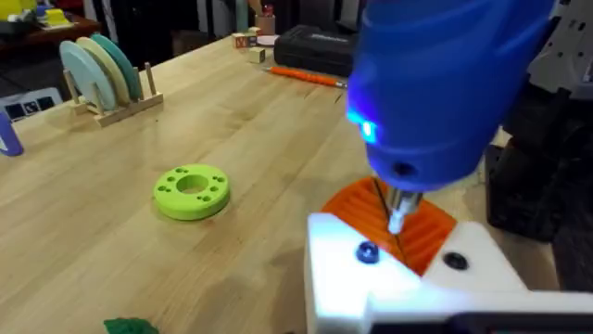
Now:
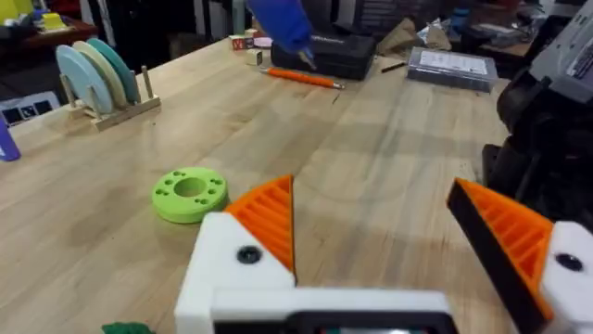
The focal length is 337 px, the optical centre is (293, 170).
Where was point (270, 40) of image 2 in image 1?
[273, 38]
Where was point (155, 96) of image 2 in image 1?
[158, 93]
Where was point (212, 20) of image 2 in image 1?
[215, 18]
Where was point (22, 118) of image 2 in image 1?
[25, 113]
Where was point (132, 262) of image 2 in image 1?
[134, 258]
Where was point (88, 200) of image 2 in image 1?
[91, 196]
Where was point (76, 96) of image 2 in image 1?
[79, 93]
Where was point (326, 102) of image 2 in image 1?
[329, 101]
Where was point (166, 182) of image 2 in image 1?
[168, 179]
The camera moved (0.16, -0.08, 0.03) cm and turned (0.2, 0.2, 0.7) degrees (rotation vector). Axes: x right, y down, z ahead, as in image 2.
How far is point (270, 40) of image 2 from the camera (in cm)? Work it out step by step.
Match in image 1: (273, 38)
Lens distortion: small
Corrected for the turn = (273, 38) rotated by (-0.2, -0.2, -0.7) degrees = (270, 40)
Disparity in x = 270 − 270 = 0 px, too small to triangulate
Depth by eye ≈ 95.5 cm
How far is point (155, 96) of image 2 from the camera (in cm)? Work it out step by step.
Match in image 1: (158, 93)
Lens distortion: small
Corrected for the turn = (158, 93) rotated by (-0.2, -0.2, -0.7) degrees = (156, 96)
Disparity in x = 156 − 155 = 1 px, too small to triangulate
Depth by eye ≈ 61.5 cm
